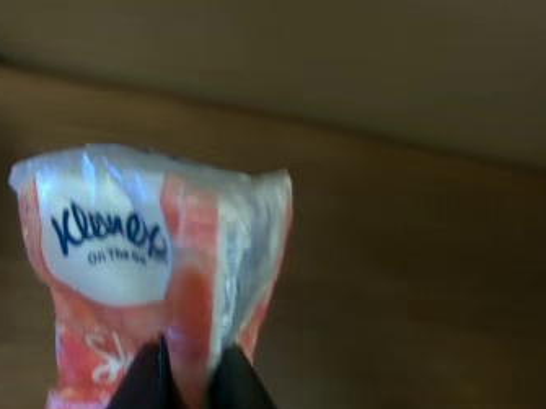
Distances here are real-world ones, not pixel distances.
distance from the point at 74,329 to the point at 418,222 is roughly 0.32 m
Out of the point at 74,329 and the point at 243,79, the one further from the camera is the point at 243,79.
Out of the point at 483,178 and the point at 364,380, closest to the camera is the point at 364,380.
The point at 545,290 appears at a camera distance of 0.44 m.
